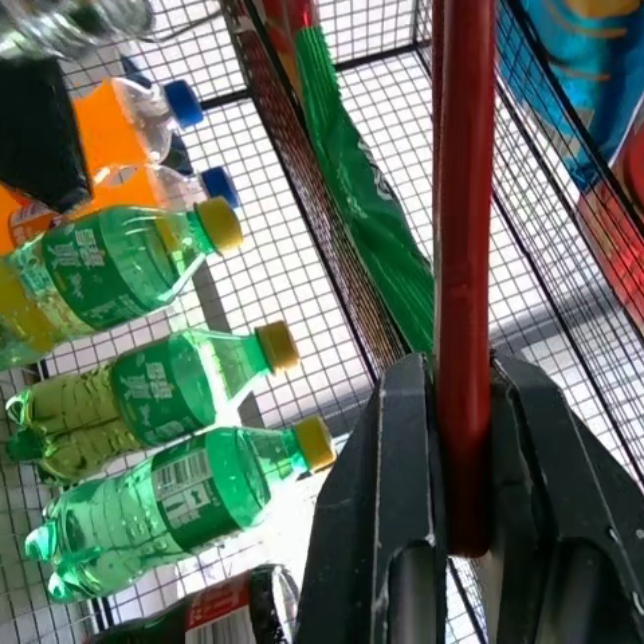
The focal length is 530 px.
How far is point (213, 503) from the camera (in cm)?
27.0
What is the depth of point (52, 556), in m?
0.264
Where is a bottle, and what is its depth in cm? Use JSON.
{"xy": [112, 529], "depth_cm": 26.8}
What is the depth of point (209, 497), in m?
0.270
